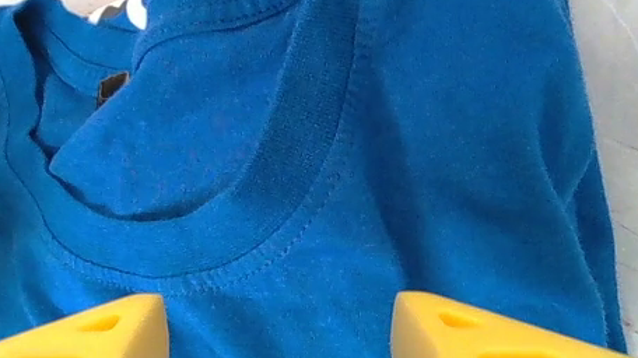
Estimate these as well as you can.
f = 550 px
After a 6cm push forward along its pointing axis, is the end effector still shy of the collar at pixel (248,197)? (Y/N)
N
